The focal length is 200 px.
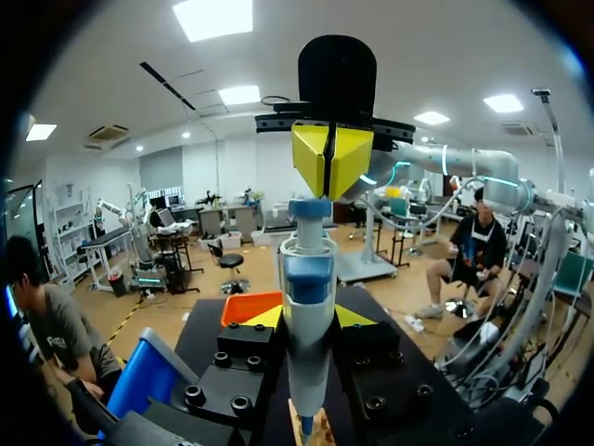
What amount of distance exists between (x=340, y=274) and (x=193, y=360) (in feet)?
6.723

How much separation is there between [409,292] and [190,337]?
2.170 metres

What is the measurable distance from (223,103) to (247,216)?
2209 millimetres

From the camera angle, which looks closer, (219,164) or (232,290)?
(232,290)

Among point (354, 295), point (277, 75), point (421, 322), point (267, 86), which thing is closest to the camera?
point (354, 295)

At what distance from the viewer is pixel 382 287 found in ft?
6.954

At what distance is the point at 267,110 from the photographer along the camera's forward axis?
10.259ft

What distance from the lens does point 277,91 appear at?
246.1 centimetres

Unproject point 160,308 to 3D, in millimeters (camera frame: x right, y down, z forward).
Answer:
(-1636, 849, 1638)

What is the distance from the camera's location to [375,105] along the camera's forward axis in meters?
2.969

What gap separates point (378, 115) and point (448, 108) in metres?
1.595

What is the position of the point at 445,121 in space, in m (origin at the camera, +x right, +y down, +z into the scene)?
(3.078, -2.461, 3.046)

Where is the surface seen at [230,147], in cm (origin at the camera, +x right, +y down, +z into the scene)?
(-194.6, -218.3, 447.9)

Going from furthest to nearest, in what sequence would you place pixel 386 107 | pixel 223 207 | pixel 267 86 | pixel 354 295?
pixel 223 207
pixel 386 107
pixel 267 86
pixel 354 295

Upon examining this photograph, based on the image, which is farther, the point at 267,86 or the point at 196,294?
the point at 267,86

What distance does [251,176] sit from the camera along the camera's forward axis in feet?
15.716

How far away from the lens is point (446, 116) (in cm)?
274.8

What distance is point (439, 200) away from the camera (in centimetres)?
468.9

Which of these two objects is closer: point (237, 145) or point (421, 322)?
point (421, 322)

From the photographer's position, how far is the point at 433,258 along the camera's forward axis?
2785mm

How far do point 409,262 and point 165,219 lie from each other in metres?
3.479

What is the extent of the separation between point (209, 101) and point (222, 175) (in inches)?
102.79

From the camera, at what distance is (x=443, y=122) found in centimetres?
311.9
